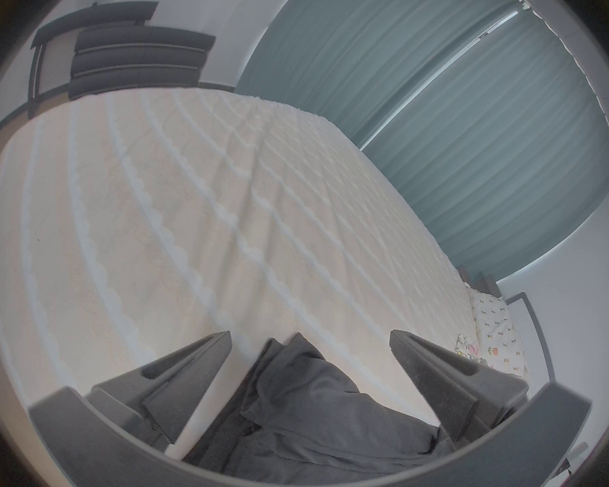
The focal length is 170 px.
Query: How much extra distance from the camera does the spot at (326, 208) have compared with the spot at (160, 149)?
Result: 16.0cm.
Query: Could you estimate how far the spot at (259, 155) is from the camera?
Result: 33.2cm.
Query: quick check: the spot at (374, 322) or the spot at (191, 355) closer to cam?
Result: The spot at (191, 355).
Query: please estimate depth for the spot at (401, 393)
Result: 21.3cm.
